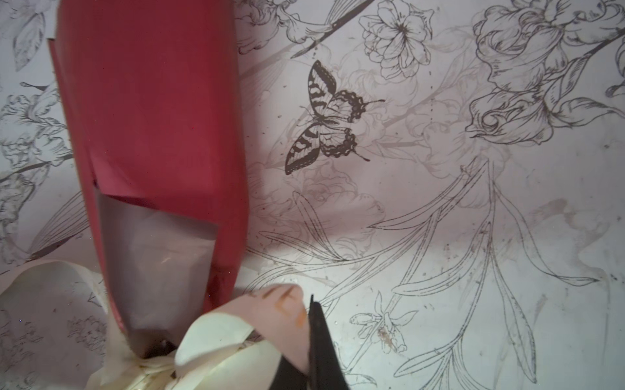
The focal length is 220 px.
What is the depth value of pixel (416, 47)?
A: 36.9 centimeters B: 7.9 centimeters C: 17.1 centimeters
C
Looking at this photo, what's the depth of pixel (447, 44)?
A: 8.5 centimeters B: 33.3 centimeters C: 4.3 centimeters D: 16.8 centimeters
D
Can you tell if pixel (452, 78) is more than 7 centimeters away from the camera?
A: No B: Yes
B
